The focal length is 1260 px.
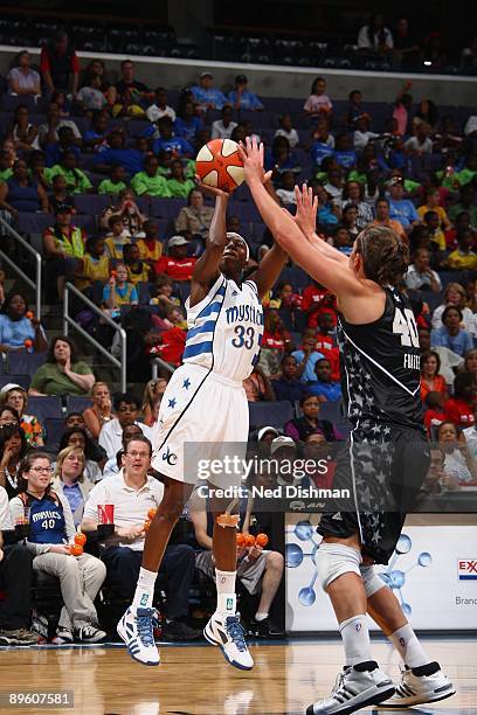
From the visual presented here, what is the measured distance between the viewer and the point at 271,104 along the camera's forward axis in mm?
21281

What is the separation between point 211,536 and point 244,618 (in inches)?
28.8

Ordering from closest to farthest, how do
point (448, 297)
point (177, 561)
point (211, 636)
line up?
1. point (211, 636)
2. point (177, 561)
3. point (448, 297)

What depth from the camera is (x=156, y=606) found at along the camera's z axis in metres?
10.0

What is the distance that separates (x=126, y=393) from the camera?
1296 centimetres

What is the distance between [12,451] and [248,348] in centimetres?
394

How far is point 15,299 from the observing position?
13.5 metres

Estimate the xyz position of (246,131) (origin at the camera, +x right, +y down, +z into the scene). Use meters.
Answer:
(0.11, -3.40, 18.92)

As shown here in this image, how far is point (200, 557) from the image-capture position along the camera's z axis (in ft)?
33.1

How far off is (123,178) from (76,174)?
708 millimetres

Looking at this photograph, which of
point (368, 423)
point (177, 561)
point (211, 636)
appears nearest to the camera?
point (368, 423)

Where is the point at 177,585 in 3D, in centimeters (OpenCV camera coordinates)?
(-48, 178, 982)

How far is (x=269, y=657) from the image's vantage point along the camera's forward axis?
28.4 feet

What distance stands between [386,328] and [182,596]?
4506mm

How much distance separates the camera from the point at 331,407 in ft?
44.8

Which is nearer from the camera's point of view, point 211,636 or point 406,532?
point 211,636

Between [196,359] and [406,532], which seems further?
[406,532]

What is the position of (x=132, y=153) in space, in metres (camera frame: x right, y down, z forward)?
(-1.51, -2.92, 18.00)

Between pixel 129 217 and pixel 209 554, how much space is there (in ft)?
23.5

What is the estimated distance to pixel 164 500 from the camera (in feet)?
22.6

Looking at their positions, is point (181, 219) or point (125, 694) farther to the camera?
point (181, 219)

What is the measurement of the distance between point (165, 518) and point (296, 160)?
13.2 m

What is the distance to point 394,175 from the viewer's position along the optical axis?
61.0 ft
